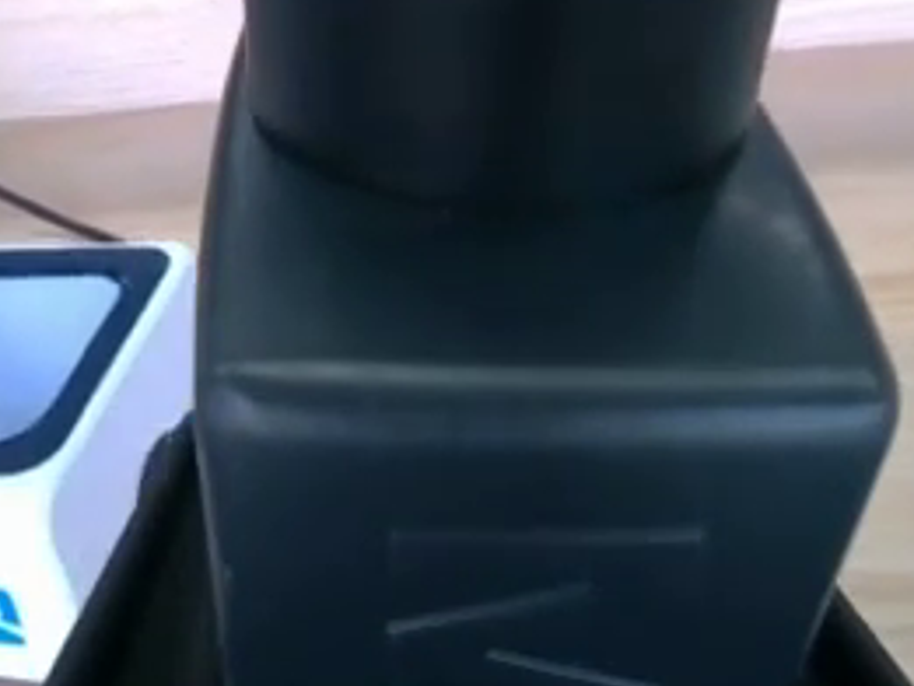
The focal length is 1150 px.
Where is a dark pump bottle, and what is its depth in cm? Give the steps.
Location: (548, 393)
Edges: (201, 437), (887, 437)
Apparent span = 887 - 201 = 686 px
Actual span ~ 3.4 cm
Depth = focal length * actual span / apparent span = 1150 * 3.4 / 686 = 5.7 cm
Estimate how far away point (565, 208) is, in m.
0.063
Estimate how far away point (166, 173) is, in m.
0.548
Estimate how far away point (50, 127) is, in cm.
62.4
